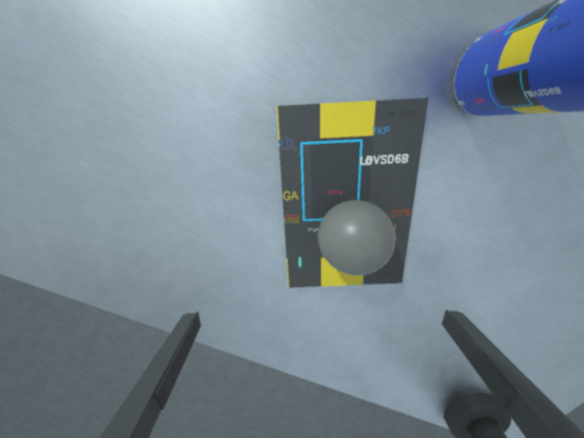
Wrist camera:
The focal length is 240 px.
the can at (526,65) vs the book at (345,170) farther:
the book
distance camera to pixel (366,180):
23.1 centimetres
the book at (345,170) to the ball at (357,237) dist:
7.5 centimetres
the ball at (357,237) depth value:
18.4 centimetres
